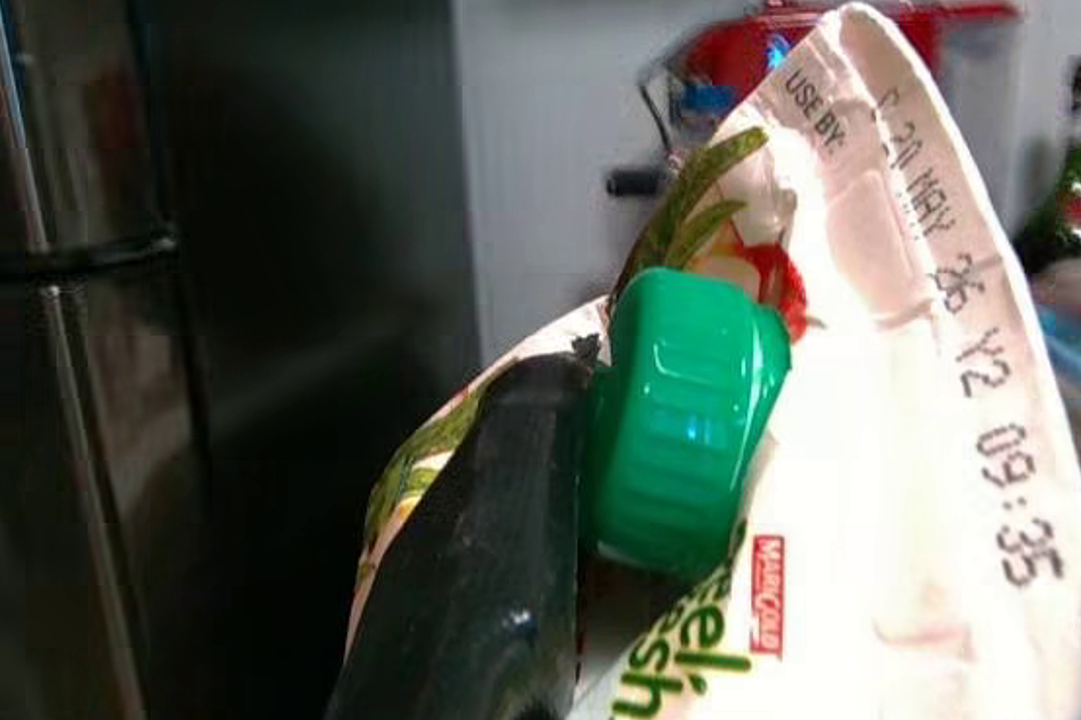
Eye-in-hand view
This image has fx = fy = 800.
For the green cap at (685,397), the width is 1.7 cm.
The span of the green cap at (685,397) along its longest direction is 2.8 cm.
